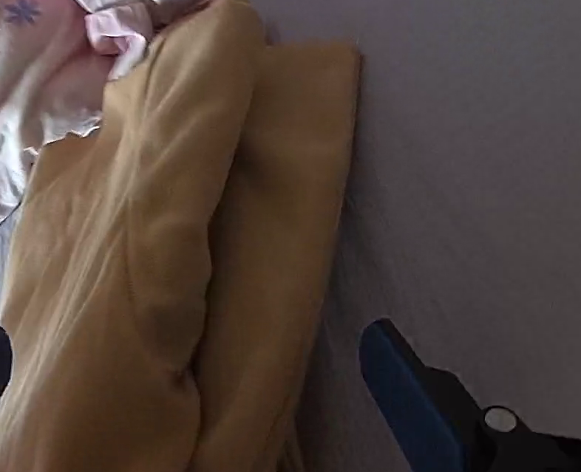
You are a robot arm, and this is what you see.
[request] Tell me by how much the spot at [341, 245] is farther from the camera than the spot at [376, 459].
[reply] 3.7 centimeters
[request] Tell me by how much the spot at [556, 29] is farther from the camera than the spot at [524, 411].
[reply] 2.5 centimeters
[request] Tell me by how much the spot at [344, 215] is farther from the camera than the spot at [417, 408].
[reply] 8.8 centimeters
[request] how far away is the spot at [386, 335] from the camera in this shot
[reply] 10.5 centimeters
